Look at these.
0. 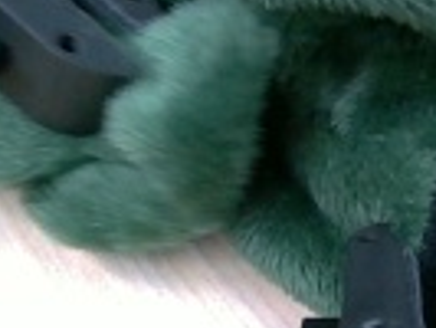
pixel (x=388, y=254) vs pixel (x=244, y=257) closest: Pixel (x=388, y=254)
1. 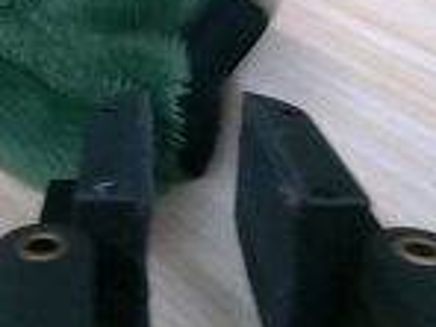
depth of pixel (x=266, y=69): 6.1 in
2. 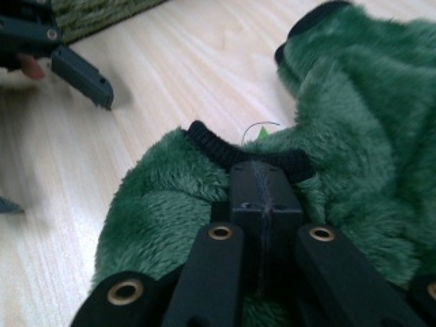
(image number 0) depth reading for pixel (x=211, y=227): 5.5 in
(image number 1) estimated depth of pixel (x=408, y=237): 2.9 in
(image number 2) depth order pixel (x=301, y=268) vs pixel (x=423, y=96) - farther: Pixel (x=423, y=96)
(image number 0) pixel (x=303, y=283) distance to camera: 4.6 in
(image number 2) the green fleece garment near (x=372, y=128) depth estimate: 3.8 in
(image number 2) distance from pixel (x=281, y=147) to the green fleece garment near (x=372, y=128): 1.2 in
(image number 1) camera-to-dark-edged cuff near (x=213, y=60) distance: 4.3 in
